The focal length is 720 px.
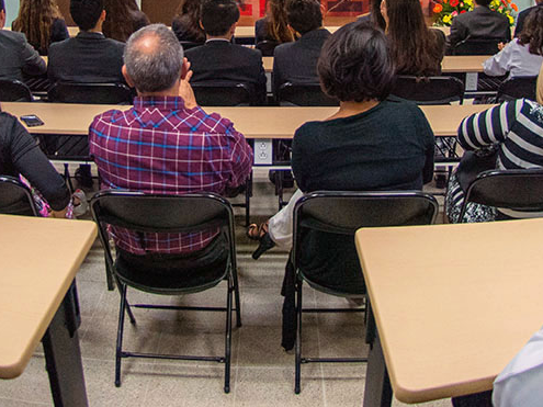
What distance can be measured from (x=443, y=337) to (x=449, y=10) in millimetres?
6133

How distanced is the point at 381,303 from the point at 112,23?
3872 mm

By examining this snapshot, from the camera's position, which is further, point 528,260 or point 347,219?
point 347,219

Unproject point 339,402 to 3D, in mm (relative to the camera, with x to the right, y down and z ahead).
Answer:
(223, 650, 2537)

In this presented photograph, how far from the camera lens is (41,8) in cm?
497

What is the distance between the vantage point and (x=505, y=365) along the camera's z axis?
1277mm

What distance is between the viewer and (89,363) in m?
2.73

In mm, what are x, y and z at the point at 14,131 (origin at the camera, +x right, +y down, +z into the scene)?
(-860, -244, 2381)

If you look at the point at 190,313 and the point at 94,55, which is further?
the point at 94,55

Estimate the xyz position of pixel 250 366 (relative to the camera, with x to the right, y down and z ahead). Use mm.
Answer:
(-79, 582, 2727)

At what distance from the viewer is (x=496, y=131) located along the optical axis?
256 centimetres

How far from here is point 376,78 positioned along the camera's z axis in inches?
90.1

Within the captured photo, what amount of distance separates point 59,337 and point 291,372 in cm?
120

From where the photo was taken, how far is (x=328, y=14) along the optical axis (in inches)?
446

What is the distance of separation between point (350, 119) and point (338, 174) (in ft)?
0.60

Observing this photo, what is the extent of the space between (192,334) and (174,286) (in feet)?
1.78

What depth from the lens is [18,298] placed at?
1488 mm

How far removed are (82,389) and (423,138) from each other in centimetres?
130

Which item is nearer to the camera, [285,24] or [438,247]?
[438,247]

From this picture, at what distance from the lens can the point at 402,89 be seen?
154 inches

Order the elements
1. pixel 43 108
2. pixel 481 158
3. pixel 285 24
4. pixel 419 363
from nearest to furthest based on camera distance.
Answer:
1. pixel 419 363
2. pixel 481 158
3. pixel 43 108
4. pixel 285 24

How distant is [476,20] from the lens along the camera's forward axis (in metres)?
5.52

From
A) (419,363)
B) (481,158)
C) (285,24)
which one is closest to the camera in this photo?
(419,363)
